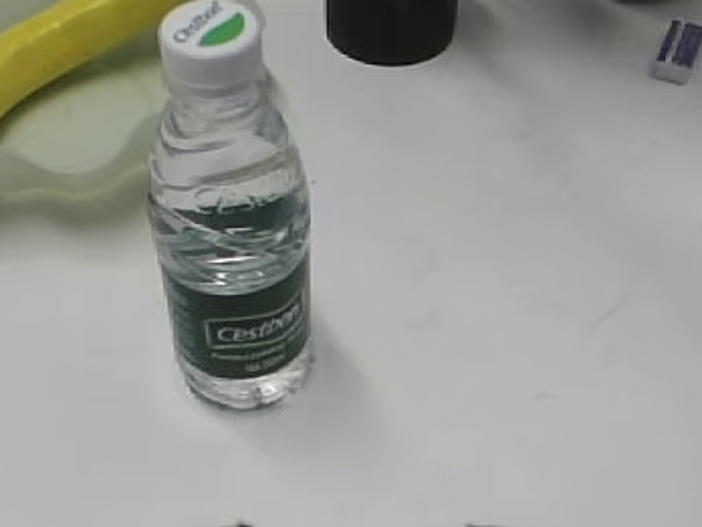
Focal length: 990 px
I need the width of the bottle.
[1] 3 centimeters
[2] 10 centimeters
[3] 19 centimeters
[4] 5 centimeters
4
what's the real distance the bottle at 226,178 to the eraser at 684,41
[1] 24 centimeters
[2] 51 centimeters
[3] 35 centimeters
[4] 75 centimeters
3
Order the eraser at 684,41 and the bottle by distance to the camera: which is closest?
[1] the bottle
[2] the eraser
1
